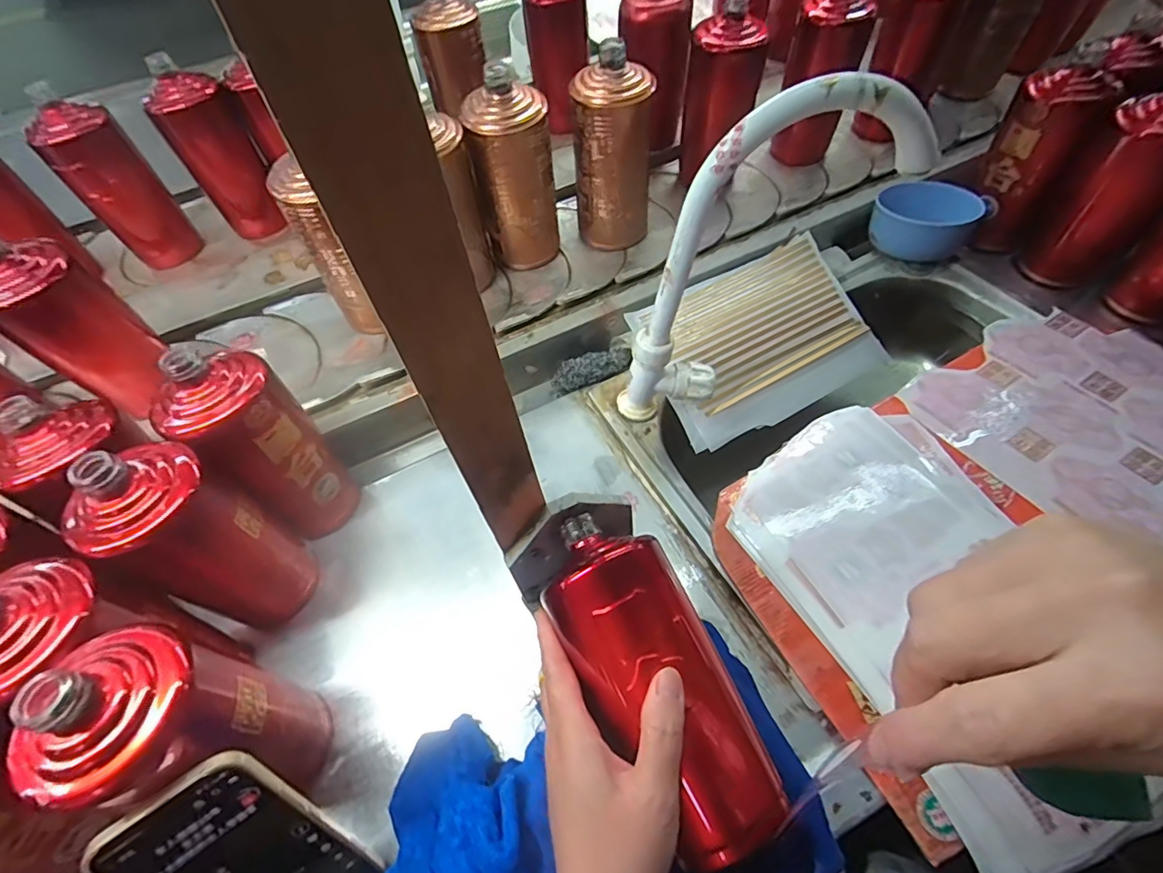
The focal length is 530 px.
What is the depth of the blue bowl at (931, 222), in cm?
62.9
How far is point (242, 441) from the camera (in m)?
0.406
